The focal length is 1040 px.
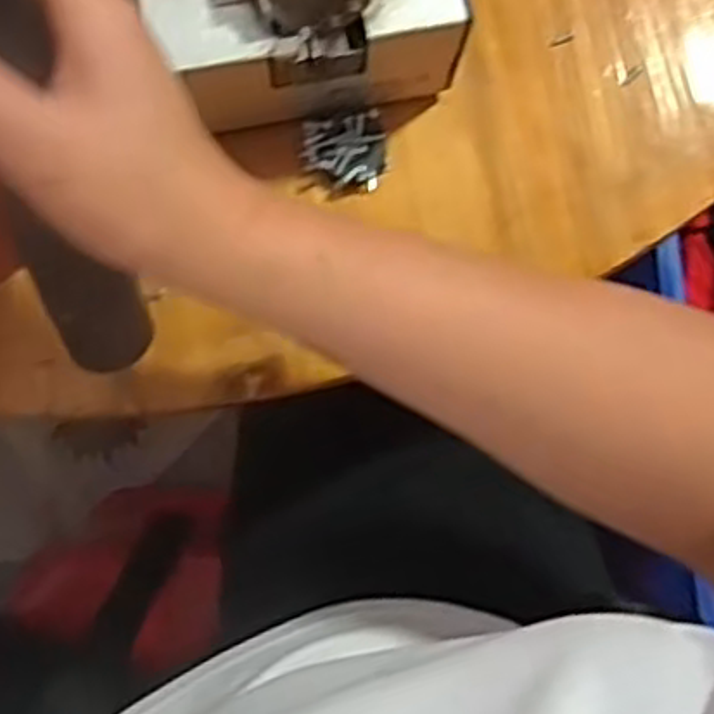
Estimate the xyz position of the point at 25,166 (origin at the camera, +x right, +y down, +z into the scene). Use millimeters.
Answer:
(-89, -51, 271)

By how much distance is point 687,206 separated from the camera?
0.46 meters

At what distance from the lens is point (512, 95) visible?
0.46 meters

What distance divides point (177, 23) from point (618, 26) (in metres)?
0.21

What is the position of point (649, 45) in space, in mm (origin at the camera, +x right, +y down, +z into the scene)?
(133, -142, 463)

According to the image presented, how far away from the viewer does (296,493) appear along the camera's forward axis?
1.878ft

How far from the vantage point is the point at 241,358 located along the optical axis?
43.9 cm

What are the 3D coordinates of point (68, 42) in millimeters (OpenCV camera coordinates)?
(-83, -90, 285)

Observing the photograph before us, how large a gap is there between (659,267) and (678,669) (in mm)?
613

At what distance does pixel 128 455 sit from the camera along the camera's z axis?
1201 millimetres

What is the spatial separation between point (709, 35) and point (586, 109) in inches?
2.67

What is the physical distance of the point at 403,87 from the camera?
0.43 metres

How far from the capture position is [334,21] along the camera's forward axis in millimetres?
368

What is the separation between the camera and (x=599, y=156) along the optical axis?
458mm

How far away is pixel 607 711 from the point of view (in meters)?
0.27
